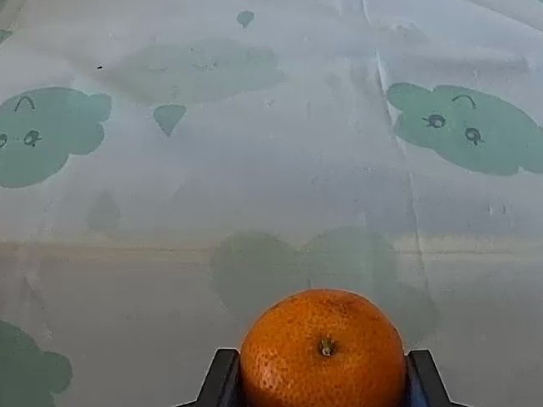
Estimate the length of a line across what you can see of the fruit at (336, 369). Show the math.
Real size ≈ 3.5 cm
Endpoints: (240, 369), (404, 369)
Size in the image = 404 - 240 = 164 px
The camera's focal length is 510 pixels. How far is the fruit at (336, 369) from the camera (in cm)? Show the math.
Distance from the camera = focal length × real size / size in the image = 510 × 3.5 / 164 = 10.9 cm
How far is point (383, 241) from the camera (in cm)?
15.2
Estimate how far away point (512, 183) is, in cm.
16.6
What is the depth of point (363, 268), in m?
0.15
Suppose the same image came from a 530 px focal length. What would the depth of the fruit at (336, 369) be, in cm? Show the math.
Distance from the camera = focal length × real size / size in the image = 530 × 3.5 / 164 = 11.3 cm
